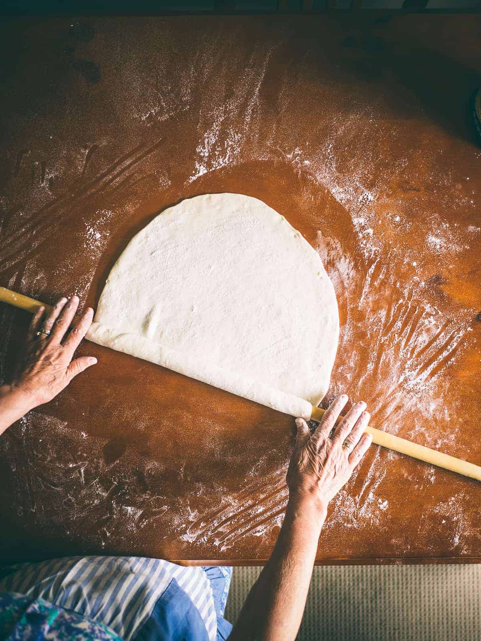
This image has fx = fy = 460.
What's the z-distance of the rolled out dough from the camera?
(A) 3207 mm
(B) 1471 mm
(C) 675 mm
C
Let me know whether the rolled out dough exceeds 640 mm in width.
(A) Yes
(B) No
B
